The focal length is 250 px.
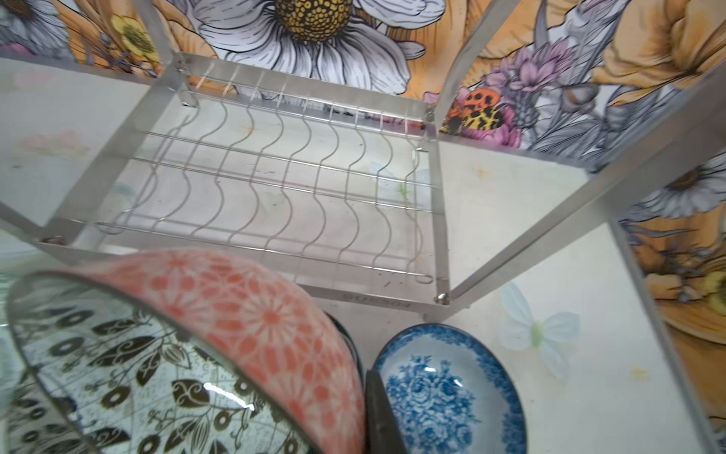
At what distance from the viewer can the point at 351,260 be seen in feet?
1.033

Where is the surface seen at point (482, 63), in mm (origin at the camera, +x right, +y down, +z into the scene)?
(187, -245, 375)

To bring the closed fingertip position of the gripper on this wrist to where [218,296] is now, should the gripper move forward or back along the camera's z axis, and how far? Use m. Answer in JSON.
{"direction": "back", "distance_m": 0.030}

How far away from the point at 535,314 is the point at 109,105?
0.658 meters

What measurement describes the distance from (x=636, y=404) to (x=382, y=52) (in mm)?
523

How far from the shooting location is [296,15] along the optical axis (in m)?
0.349

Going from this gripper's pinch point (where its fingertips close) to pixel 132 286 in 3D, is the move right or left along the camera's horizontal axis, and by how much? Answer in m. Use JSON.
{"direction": "left", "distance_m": 0.052}

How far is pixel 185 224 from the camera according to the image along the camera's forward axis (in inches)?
12.13

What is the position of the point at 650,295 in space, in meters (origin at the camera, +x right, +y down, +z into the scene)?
(0.461, 0.080, 0.397)

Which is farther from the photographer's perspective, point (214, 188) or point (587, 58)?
point (587, 58)

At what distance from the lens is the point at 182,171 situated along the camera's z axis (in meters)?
0.341

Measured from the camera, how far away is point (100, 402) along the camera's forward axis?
103 mm

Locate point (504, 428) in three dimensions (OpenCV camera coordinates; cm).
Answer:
(11.5, 13.6, 19.7)

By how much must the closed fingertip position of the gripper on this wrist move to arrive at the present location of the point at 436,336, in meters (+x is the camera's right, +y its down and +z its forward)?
(0.071, 0.028, 0.128)

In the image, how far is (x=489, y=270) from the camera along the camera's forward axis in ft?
0.603

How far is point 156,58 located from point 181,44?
63 mm

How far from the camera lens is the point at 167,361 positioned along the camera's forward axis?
0.119 m

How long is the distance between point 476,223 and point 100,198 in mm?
454

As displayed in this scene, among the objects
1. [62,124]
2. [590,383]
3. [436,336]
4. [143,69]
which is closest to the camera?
[436,336]

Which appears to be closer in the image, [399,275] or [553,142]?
[399,275]

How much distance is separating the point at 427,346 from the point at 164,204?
13.52 inches

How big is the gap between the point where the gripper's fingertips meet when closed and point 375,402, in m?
0.021

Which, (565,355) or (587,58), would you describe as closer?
(565,355)

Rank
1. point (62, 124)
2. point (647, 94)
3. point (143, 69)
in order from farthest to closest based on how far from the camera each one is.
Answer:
point (143, 69) > point (647, 94) > point (62, 124)

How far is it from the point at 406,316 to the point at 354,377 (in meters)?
0.229

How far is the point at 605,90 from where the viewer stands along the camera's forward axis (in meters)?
0.389

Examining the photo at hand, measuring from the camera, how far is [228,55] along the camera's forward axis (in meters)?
0.403
